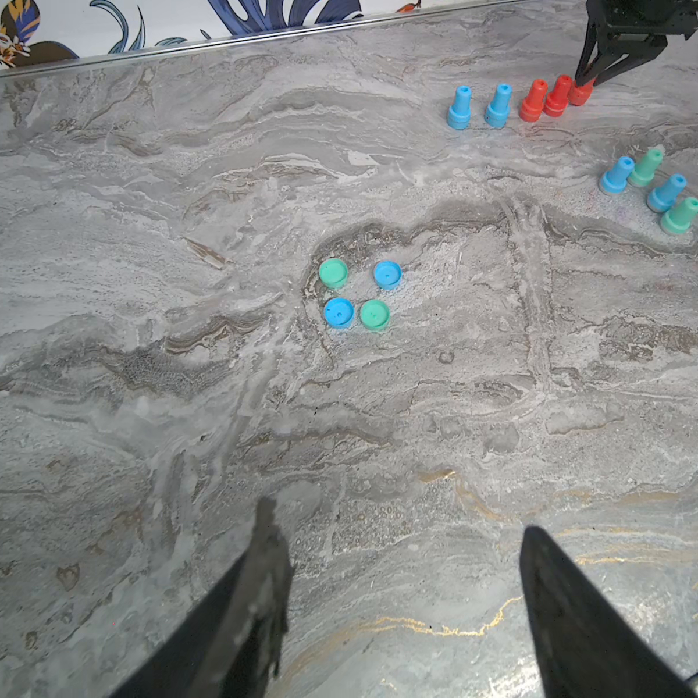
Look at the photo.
Query: Which way is the blue cap at <387, 272>, left or right of the gripper jaws?
Result: Left.
Query: How far in the gripper's pointing direction does the blue cap at <387, 272> lie beyond the fingertips? No need to be exact. Spell it out.
Result: Twenty-nine centimetres.
